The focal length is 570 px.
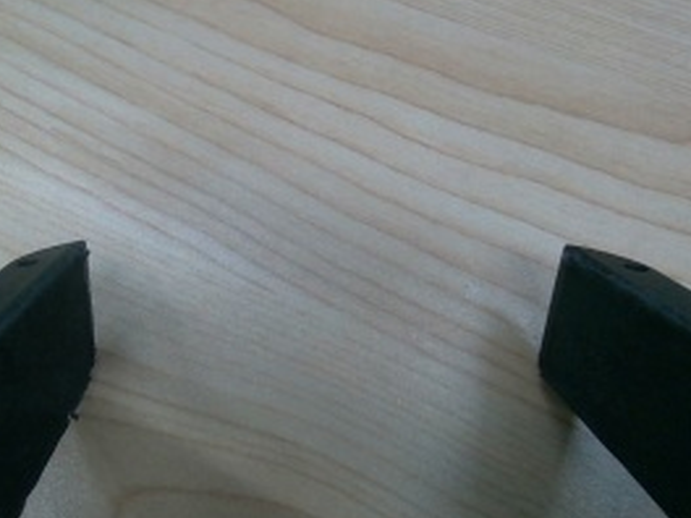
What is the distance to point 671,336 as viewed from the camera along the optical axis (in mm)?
72

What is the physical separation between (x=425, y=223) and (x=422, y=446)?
0.144ft

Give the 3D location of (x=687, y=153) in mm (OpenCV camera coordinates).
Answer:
(74, -23, 136)

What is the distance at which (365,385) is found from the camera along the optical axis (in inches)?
4.03

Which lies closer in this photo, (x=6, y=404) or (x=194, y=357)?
(x=6, y=404)

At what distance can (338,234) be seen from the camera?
4.56 inches

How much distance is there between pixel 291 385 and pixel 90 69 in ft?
0.295

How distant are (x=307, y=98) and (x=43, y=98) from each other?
0.202 feet

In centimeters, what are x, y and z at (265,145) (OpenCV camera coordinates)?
(-1.8, -2.5, 12.4)

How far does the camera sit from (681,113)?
0.464 ft

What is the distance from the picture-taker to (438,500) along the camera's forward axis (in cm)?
9.5

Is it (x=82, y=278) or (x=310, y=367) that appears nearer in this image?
(x=82, y=278)

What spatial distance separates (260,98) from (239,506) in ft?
0.284

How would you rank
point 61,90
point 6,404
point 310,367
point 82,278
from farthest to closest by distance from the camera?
point 61,90
point 310,367
point 82,278
point 6,404

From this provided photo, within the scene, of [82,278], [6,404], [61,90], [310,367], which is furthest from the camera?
[61,90]

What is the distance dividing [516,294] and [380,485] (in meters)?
0.045

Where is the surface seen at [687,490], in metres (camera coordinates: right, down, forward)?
(0.038, 0.026, 0.071)

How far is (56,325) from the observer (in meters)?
0.073

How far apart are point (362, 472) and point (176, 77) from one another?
9.6 cm

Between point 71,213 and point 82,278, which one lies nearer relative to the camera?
point 82,278

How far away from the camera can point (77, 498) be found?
8.7 centimetres

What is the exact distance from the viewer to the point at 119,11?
13.8cm

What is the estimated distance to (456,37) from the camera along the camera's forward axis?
0.478 ft
